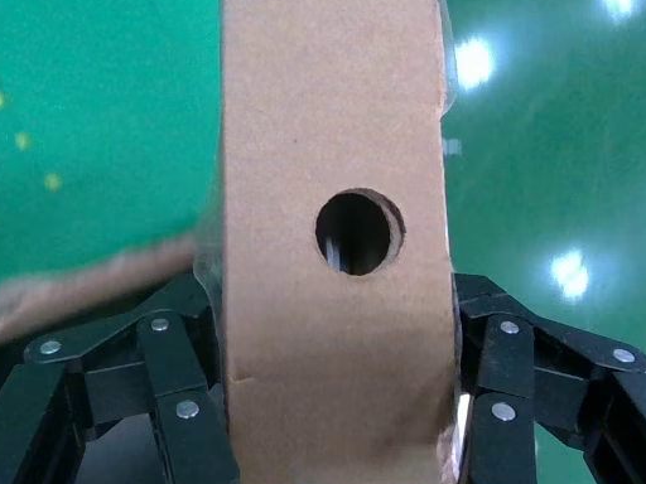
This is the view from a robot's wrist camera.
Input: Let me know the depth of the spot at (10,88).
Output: The depth is 55.2 centimetres.
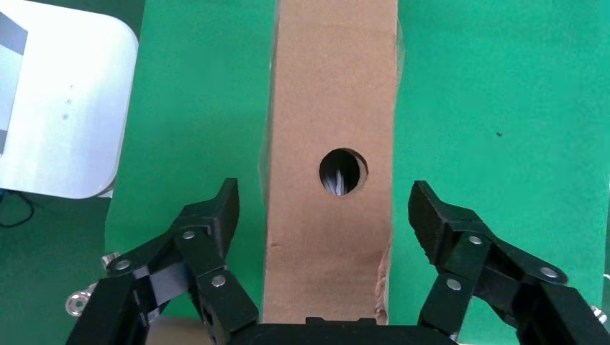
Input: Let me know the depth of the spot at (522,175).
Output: The depth is 38.1 centimetres.
